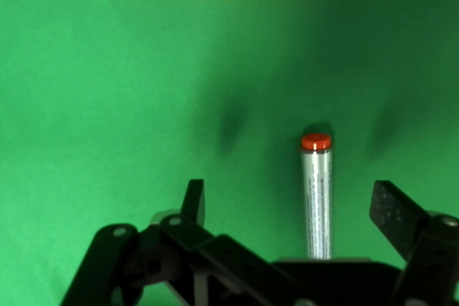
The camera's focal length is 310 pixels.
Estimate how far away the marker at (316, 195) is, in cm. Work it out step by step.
Physical span ≈ 1.7 cm
Edge pixels: (304, 195), (332, 195)
Span in pixels = 332 - 304 = 28 px
Depth = focal length * physical span / span in pixels = 310 * 1.7 / 28 = 18.8 cm
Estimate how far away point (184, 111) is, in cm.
19.4
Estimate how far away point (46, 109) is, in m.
0.196
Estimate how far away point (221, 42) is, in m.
0.179
